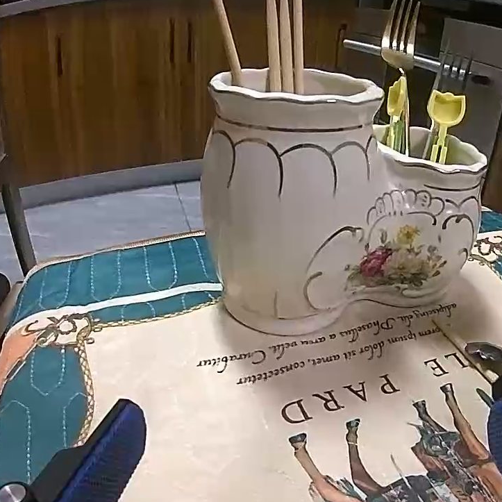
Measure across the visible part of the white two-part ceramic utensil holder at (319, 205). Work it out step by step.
True span ≈ 13.7 cm
Edges: (329, 322), (353, 78)
Span in the image = sqrt((353 - 329)^2 + (322 - 78)^2) = 245 px
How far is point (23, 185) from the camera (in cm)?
130.4
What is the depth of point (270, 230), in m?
0.190
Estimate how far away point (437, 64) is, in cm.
71.5
